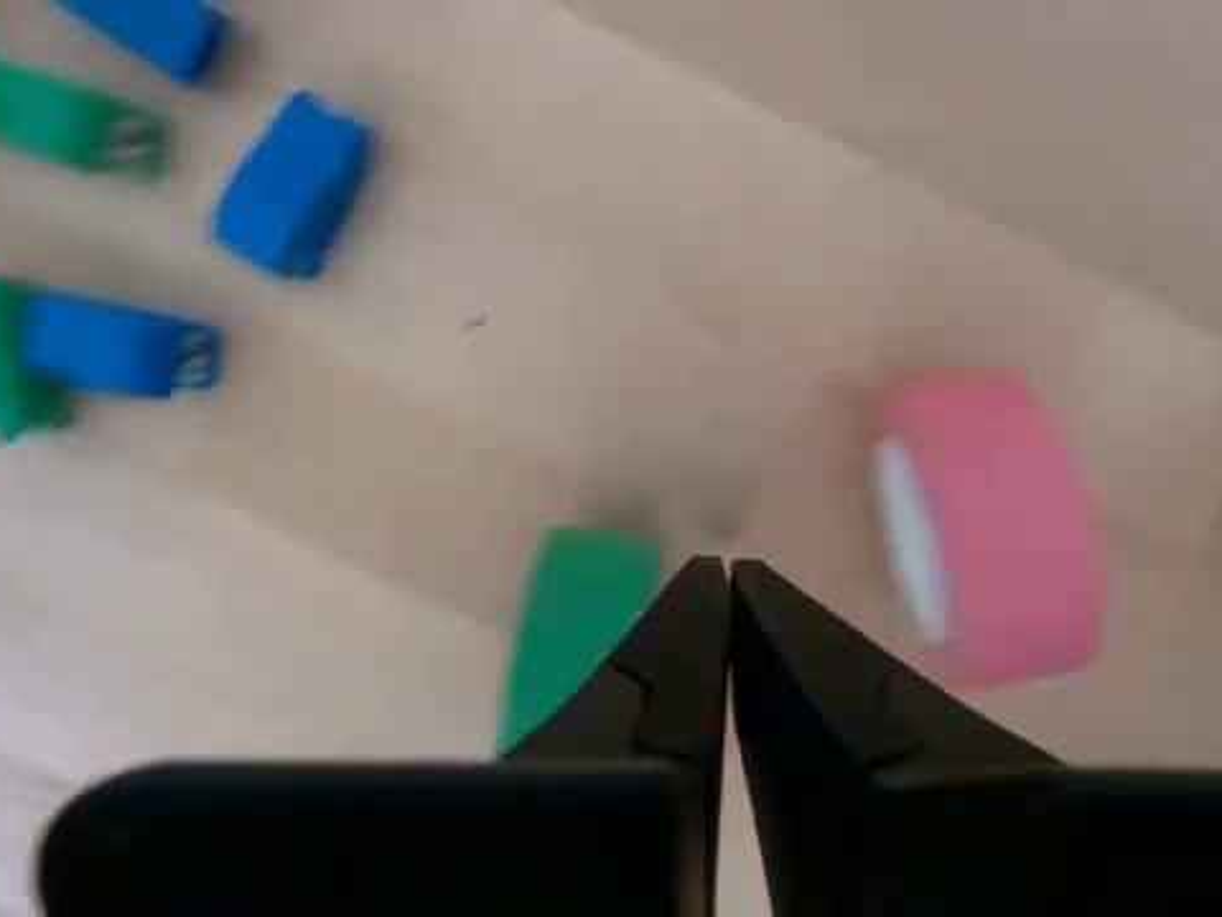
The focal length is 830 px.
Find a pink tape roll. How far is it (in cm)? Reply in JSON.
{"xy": [983, 495], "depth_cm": 13.7}
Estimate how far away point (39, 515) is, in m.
0.209
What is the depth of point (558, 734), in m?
0.062
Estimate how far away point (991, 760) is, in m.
0.059
